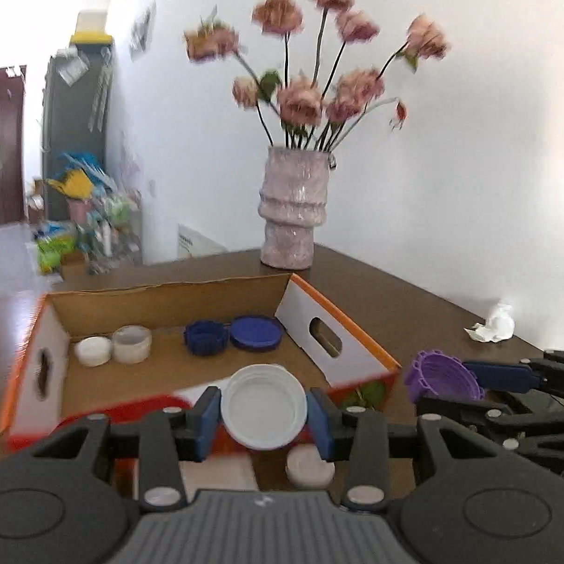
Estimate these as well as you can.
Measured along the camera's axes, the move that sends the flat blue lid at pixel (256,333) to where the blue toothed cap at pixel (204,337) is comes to 6 cm left, 0 cm down and 3 cm back.
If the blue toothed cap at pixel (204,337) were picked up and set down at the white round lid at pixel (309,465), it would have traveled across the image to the right.
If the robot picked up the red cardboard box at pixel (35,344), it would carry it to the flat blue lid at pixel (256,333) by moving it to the right in the frame.
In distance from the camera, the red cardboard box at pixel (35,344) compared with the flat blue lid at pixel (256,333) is closer.
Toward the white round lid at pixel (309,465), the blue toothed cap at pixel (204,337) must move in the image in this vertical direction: down.
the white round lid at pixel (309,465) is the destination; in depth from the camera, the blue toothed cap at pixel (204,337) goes closer
